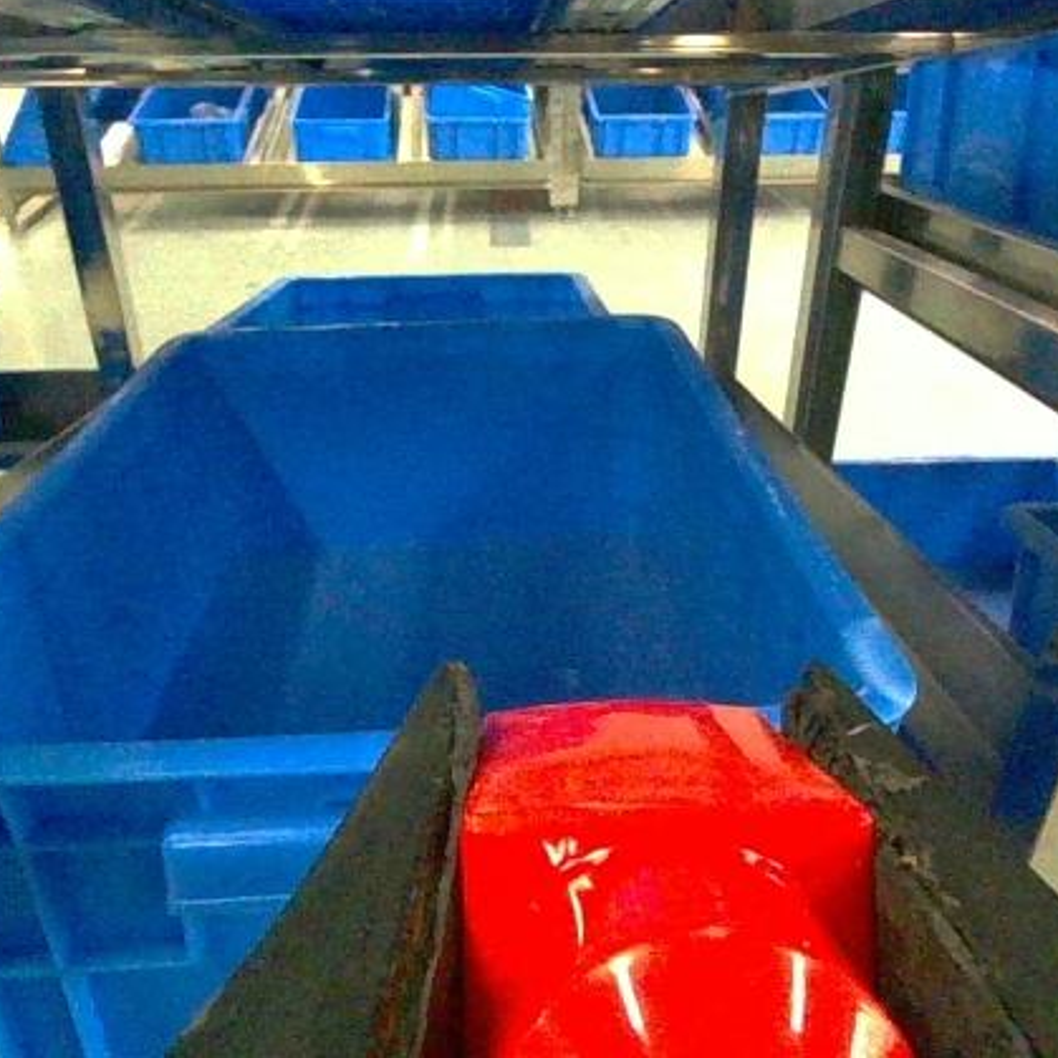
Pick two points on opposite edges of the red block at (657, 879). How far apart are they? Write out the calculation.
Actual size: about 3.1 cm
Endpoints: (460, 879), (872, 879)
Apparent size = 872 - 460 = 412 px
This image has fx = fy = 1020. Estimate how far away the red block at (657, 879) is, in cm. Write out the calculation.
Depth = focal length * actual size / apparent size = 1020 * 3.1 / 412 = 7.7 cm
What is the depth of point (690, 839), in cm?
7.2
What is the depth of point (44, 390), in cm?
111.4
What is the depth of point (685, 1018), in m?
0.06
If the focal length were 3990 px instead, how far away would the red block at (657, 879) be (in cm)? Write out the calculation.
Depth = focal length * actual size / apparent size = 3990 * 3.1 / 412 = 30.0 cm
